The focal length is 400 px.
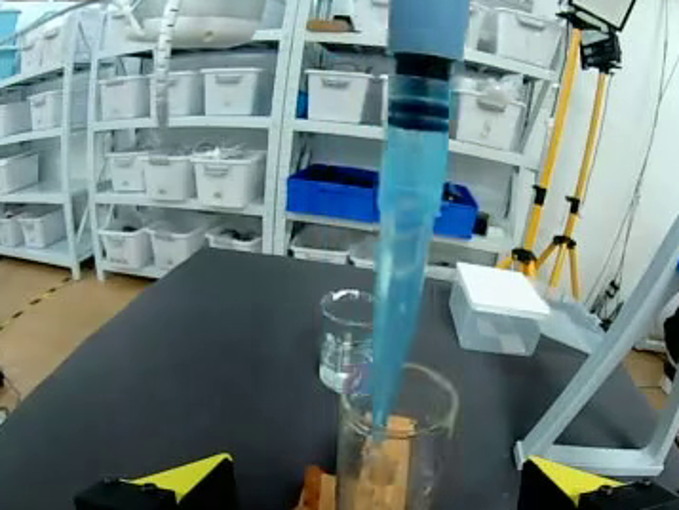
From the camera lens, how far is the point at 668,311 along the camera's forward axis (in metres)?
2.082

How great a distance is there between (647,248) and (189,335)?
268.6 cm

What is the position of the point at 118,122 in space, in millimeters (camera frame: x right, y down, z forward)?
(-1189, -751, 1856)

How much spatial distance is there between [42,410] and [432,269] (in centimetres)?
191.6

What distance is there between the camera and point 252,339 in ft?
1.452

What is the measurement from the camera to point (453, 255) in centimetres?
220.0

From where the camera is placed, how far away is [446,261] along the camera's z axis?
221.6cm

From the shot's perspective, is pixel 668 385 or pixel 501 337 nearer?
pixel 501 337

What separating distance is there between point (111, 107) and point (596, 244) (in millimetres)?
2928

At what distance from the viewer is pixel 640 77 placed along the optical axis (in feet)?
5.705

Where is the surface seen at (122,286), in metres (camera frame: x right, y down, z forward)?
(-1.311, 0.139, 2.170)

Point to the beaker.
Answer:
[349, 339]

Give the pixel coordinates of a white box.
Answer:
(497,305)

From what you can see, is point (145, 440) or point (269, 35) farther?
point (269, 35)

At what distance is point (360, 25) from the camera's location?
63.41 inches

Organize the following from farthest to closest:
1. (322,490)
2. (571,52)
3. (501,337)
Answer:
(571,52) > (501,337) > (322,490)

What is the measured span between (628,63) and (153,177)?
2716mm

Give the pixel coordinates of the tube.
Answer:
[383,486]

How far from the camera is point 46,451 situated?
24.6 cm

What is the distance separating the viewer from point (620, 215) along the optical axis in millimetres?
2019
